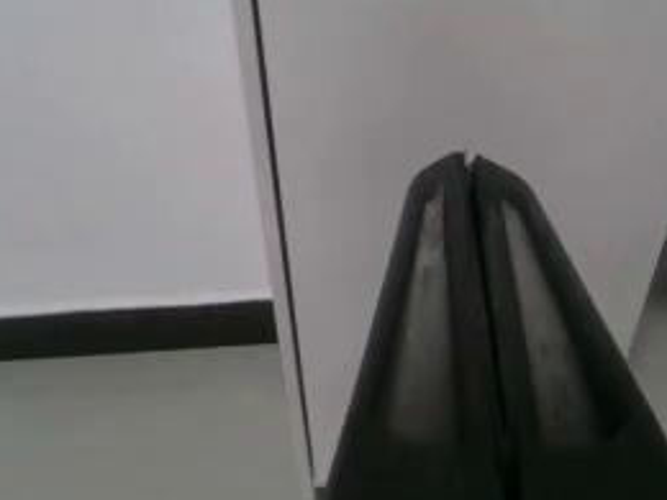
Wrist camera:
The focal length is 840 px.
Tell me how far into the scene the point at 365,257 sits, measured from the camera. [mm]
524 millimetres

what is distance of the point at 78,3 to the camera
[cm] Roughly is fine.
72 centimetres

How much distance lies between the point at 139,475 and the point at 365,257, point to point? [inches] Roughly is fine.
21 inches

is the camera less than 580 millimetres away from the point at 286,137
Yes

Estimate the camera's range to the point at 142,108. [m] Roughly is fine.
0.80 metres

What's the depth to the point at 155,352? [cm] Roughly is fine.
104 centimetres

